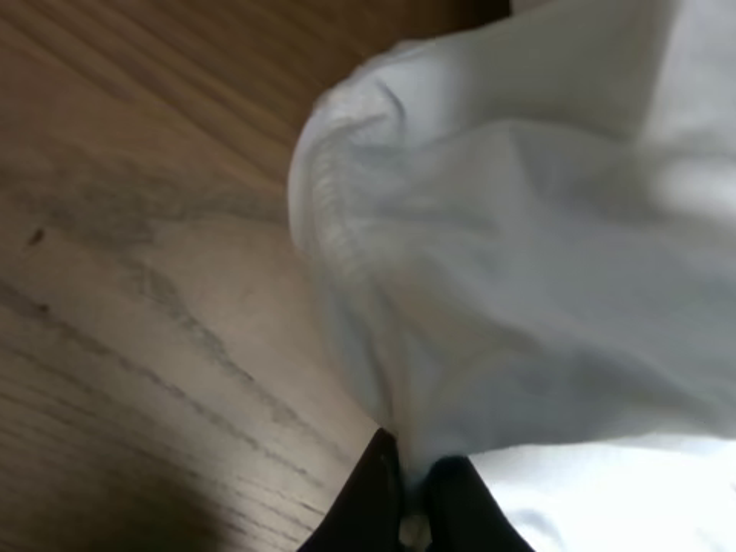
Input: Depth of point (689, 54) from the viewer?
Output: 15.4 cm
Input: Checking: how far is point (272, 172) from my camera right now?
Output: 16.7 cm
Input: Straight-line distance, point (215, 315) to point (232, 439)?
Output: 4.5 cm
Input: So how far away from us is point (215, 315) in this picture?
Output: 17.4 cm
Input: What is the distance between point (132, 31) and point (615, 71), measured point to point?
Output: 15.5 cm
Input: In this image, is point (132, 31) over 8 cm away from the camera? Yes or no?
Output: yes
Input: Tell me the distance between the camera and point (232, 439).
Output: 18.0 cm
Input: Estimate how far from the lens point (615, 71) is.
Output: 15.8 cm
